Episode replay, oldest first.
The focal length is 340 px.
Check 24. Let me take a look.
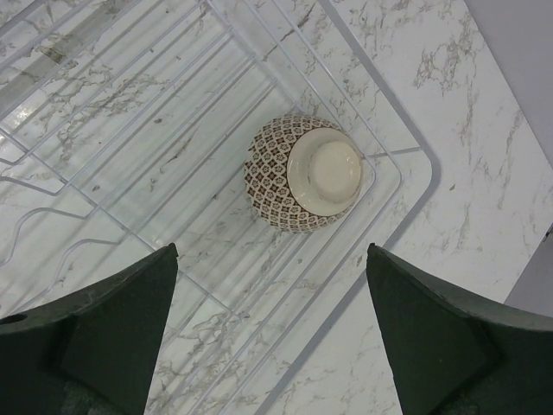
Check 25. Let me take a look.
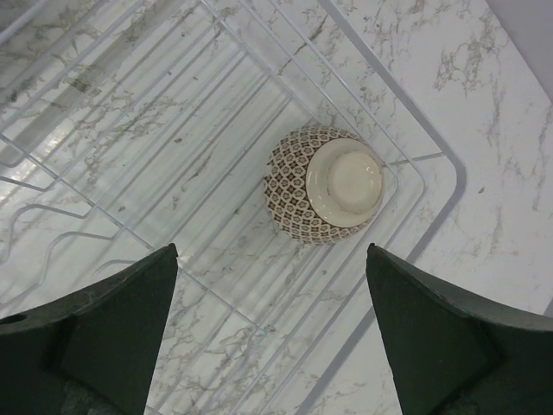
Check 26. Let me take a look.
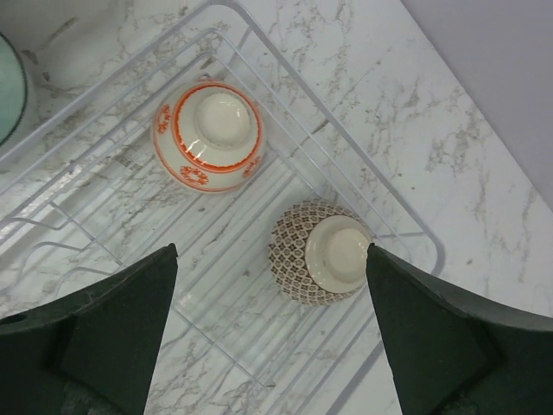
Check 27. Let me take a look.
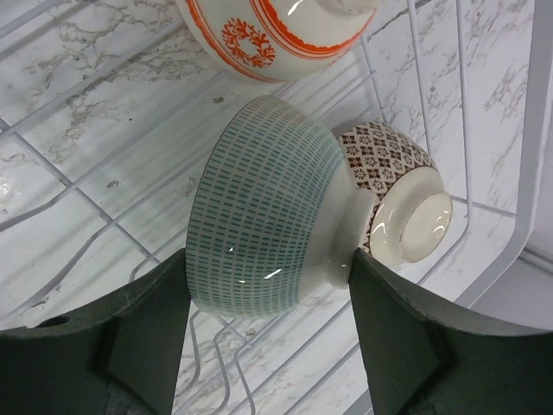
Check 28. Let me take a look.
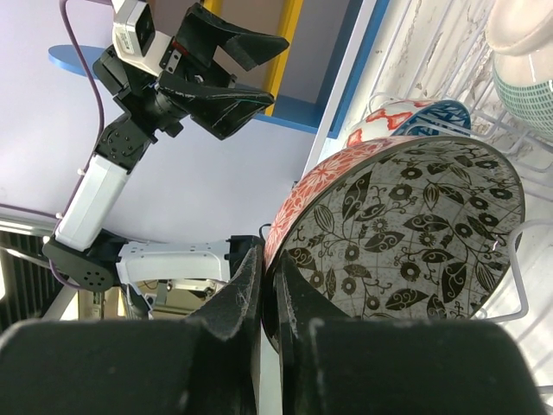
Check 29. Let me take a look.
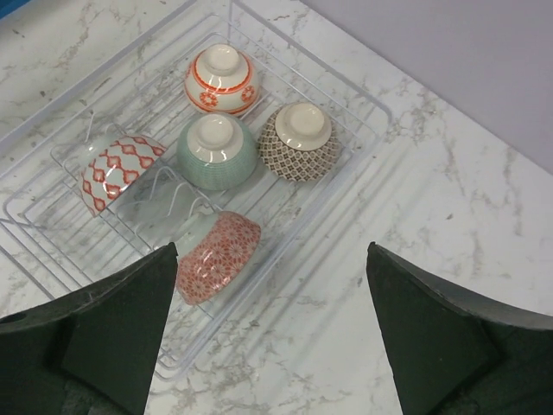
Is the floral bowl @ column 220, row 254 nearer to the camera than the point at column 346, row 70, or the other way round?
That's the floral bowl @ column 220, row 254.
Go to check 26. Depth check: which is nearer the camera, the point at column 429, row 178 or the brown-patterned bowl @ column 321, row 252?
The nearer one is the brown-patterned bowl @ column 321, row 252.
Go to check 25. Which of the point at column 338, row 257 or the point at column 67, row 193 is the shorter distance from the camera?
The point at column 67, row 193 is closer to the camera.
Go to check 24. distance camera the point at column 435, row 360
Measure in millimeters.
Around 88 millimetres.
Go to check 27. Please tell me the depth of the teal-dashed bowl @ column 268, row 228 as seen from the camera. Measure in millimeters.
122 millimetres from the camera.
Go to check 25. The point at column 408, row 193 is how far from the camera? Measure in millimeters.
About 396 millimetres.
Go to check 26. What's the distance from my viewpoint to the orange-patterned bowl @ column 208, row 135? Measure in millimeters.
Estimated at 282 millimetres.
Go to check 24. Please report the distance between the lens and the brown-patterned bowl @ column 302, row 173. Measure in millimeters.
267 millimetres or so.
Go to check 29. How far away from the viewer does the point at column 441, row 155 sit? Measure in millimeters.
The camera is 531 millimetres from the point at column 441, row 155.
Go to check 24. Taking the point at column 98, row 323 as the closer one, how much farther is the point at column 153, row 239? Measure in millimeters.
222 millimetres behind.
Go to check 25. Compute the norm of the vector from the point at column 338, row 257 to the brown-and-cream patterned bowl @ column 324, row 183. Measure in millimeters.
The distance is about 133 millimetres.
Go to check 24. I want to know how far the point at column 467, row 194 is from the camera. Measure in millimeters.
Its depth is about 468 millimetres.
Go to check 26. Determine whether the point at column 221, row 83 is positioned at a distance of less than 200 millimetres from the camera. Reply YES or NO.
NO
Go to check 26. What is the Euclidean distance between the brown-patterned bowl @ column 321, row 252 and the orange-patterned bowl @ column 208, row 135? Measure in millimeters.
Around 143 millimetres.
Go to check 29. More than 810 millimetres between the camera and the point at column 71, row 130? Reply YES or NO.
NO
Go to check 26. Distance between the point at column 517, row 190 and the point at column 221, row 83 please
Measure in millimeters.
Looks like 475 millimetres.
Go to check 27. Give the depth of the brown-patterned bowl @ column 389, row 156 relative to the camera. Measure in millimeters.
I'd estimate 217 millimetres.
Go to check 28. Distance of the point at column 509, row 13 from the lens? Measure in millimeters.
The point at column 509, row 13 sits about 170 millimetres away.
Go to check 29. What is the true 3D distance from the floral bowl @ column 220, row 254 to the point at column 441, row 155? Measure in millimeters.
Looks like 396 millimetres.
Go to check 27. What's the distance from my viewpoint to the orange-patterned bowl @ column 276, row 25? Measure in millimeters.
It's about 139 millimetres away.
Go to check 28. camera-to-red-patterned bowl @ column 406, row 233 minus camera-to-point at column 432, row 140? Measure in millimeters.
That's about 53 millimetres.
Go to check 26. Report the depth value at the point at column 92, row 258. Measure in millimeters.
Somewhere near 321 millimetres.
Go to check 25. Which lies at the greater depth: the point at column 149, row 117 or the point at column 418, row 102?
The point at column 418, row 102 is further away.
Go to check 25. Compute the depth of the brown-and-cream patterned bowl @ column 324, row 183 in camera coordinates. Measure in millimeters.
Around 263 millimetres.
